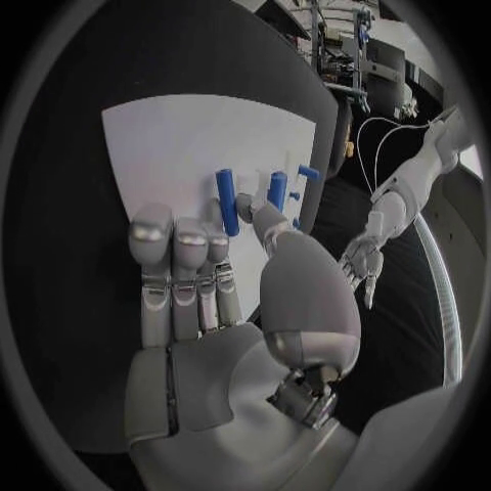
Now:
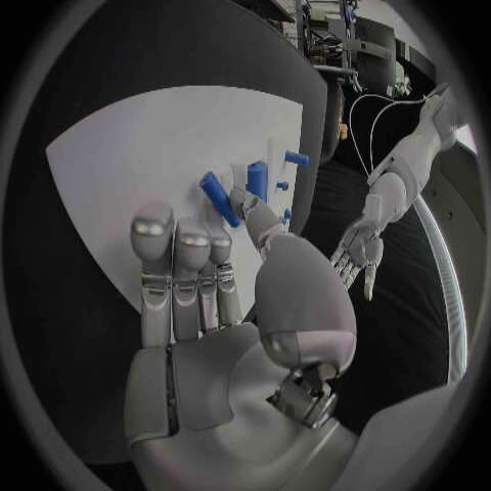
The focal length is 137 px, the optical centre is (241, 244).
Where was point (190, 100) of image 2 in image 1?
[232, 110]
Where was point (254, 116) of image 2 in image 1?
[277, 131]
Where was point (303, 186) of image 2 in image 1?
[310, 199]
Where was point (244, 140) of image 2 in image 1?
[268, 151]
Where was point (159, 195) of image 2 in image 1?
[199, 186]
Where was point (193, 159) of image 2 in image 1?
[229, 160]
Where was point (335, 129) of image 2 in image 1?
[341, 146]
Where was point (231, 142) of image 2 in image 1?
[258, 151]
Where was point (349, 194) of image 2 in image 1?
[352, 211]
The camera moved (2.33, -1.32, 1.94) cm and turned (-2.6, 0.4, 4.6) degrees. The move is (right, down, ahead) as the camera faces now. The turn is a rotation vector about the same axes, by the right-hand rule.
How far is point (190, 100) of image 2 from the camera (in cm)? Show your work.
Same point in image 1: (232, 110)
Lens distortion: too large to triangulate
Depth by eye ≈ 8.4 cm
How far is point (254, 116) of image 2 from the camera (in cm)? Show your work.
Same point in image 1: (277, 131)
Lens distortion: too large to triangulate
Depth by eye ≈ 14.3 cm
